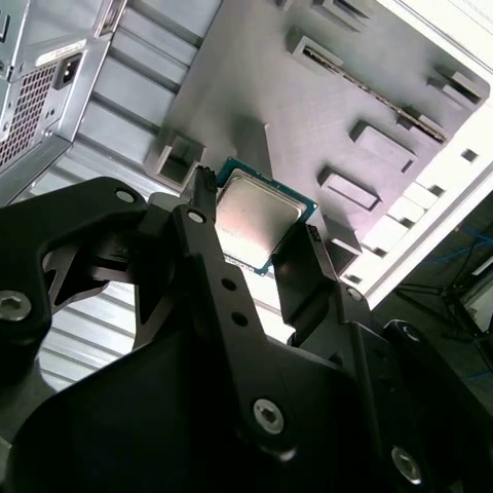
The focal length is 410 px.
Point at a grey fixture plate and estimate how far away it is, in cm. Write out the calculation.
Pixel: (244, 77)
Endpoints: (204, 42), (435, 154)
Apparent span = √((435 - 204)² + (154 - 42)²) = 257 px
Actual span ≈ 21.6 cm
Distance from the camera = focal length · actual span / apparent span = 410 · 21.6 / 257 = 34.5 cm
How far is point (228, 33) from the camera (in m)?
0.306
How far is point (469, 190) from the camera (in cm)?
37.6
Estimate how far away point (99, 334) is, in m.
0.488
